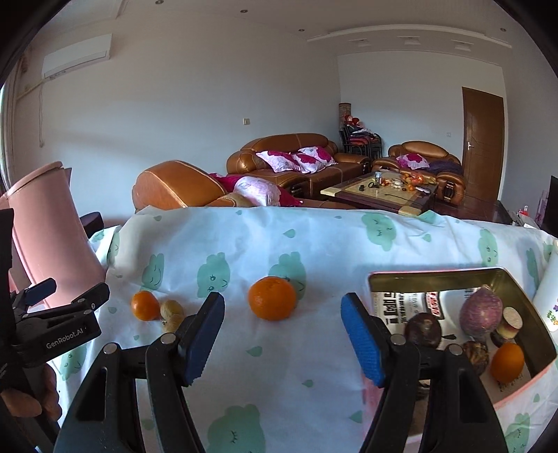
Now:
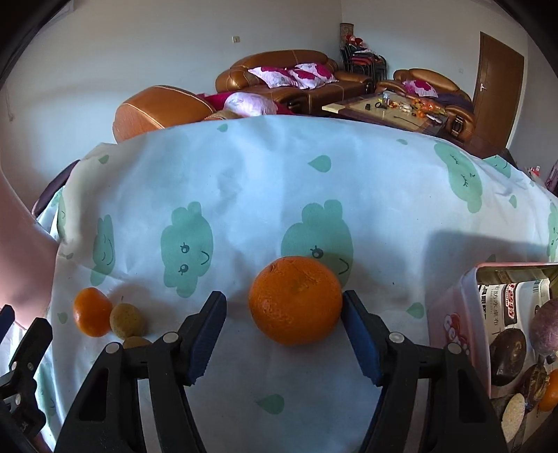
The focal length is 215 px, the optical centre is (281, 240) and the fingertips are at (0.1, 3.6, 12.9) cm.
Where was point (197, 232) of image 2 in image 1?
[221, 269]
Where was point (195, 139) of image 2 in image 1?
[222, 217]
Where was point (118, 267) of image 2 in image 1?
[163, 286]
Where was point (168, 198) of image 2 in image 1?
[204, 248]
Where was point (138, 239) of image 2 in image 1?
[181, 270]
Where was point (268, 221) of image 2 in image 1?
[261, 264]
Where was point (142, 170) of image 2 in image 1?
[188, 230]
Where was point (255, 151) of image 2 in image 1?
[256, 227]
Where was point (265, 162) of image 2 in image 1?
[261, 233]
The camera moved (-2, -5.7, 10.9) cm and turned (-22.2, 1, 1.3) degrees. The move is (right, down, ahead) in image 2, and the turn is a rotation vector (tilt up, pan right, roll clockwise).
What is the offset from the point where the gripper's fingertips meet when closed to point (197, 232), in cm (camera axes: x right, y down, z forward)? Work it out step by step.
In image 1: (221, 269)
Lens distortion: small
Without the rotation = (221, 269) rotated by (22.2, -1, -1.3) degrees = (215, 186)
Shift in y = 186 - 232 = -46 px
Pixels from centre = 186 - 240 = -54 px
Depth = (focal length · move down - pixels from centre · move ahead) / shift = (215 · (-5.7) - (-54) · 10.9) / (-46) = (-1225.5 - (-588.6)) / (-46) = -636.9 / (-46) = 13.8 cm
Right of the camera ≈ -5.8 cm
Down from the camera ≈ -0.5 cm
Offset = (right, down, depth) - fingertips = (-5.8, -0.5, 13.8) - (0.1, 3.6, 12.9) = (-5.9, -4.1, 0.9) cm
Would the fingertips close on that exact spot? no
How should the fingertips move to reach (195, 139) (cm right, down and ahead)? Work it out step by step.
In image 1: (222, 217)
Lens distortion: too large to triangulate
Depth by eye ≈ 14.7 cm
Right of the camera ≈ -6.8 cm
Down from the camera ≈ -8.0 cm
Offset = (right, down, depth) - fingertips = (-6.8, -8.0, 14.7) - (0.1, 3.6, 12.9) = (-6.9, -11.6, 1.8) cm
Would the fingertips close on that exact spot? no
